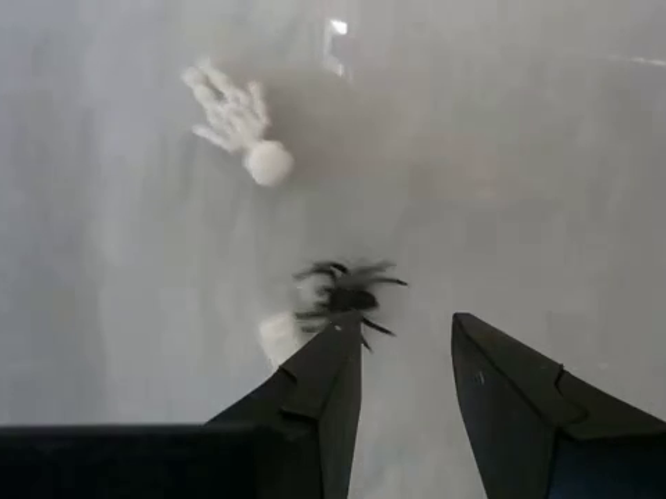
Q: what is distance of the black spider seen at (x=346, y=294) to the camera
Roughly is fine.
A: 0.14 meters
Q: what is distance of the surface at (x=608, y=283) to the camera
Roughly is fine.
A: 0.15 meters
Q: what is distance of the surface at (x=458, y=370) to the camera
Roughly is fine.
A: 0.10 meters
Q: what is distance of the surface at (x=403, y=390) to the camera
Roughly is fine.
A: 0.15 meters
